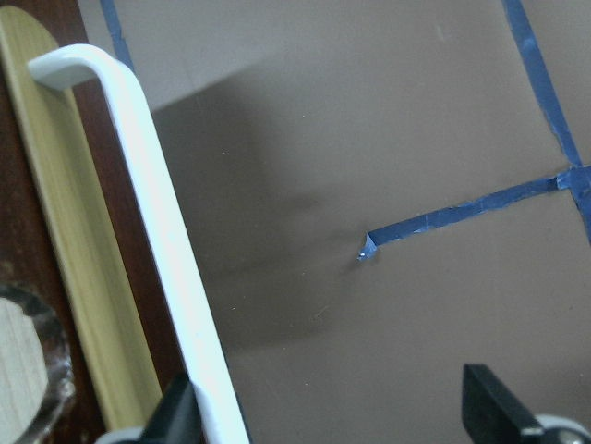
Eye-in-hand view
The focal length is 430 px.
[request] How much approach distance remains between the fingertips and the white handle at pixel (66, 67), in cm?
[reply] 0.9
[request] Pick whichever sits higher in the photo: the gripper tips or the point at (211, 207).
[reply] the point at (211, 207)
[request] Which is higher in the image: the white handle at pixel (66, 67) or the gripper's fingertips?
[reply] the white handle at pixel (66, 67)
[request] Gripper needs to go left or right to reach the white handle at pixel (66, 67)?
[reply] left
